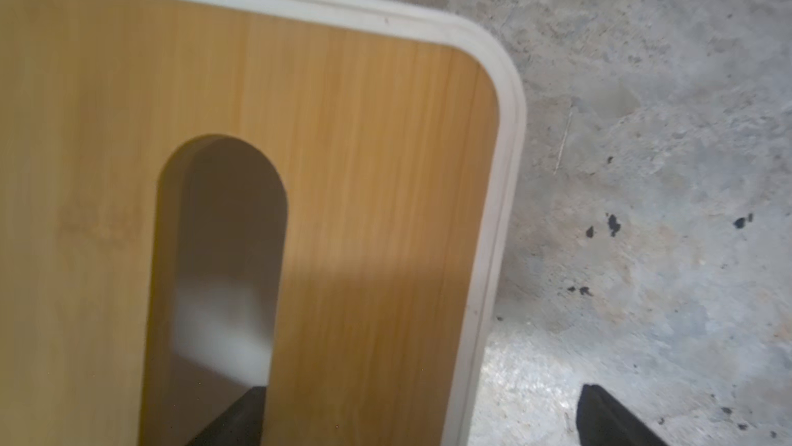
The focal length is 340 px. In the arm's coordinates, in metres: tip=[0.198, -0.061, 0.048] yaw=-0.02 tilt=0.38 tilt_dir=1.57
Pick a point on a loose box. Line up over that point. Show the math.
Loose box: at (377, 176)
Going straight down, the gripper lands at: (428, 396)
Error right in the picture ≈ -0.010 m
Error up in the picture ≈ 0.058 m
Picture right, in the arm's axes = (cos(yaw), sin(yaw)) = (cos(-0.02), sin(-0.02)) = (1.000, -0.020)
Picture up, in the arm's axes = (-sin(yaw), cos(yaw)) = (0.020, 1.000)
Move = error right × picture right + error up × picture up = -0.010 × (1.000, -0.020) + 0.058 × (0.020, 1.000) = (-0.009, 0.058) m
New position = tip + move = (0.198, -0.061) + (-0.009, 0.058) = (0.189, -0.003) m
Length of the move = √((-0.009)² + 0.058²) = 0.059 m
Lined up already (within 0.02 m)? 0.059 ≥ 0.02, so no
